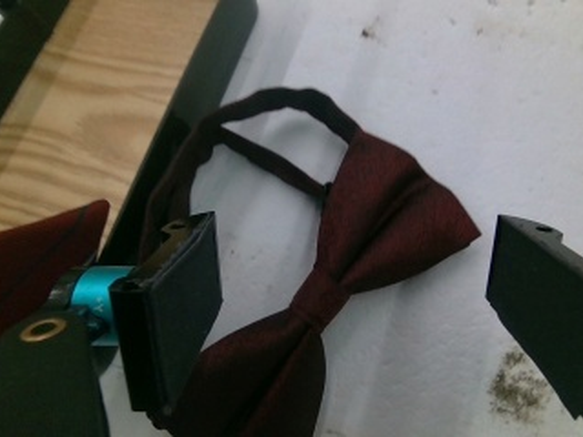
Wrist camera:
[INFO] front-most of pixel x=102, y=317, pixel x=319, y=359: Pixel x=102, y=317
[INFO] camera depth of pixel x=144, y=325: 6.8 cm
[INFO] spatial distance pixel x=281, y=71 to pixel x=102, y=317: 14.2 cm
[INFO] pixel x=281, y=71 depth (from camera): 18.3 cm
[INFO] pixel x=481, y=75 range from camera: 16.4 cm
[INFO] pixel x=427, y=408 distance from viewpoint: 13.2 cm
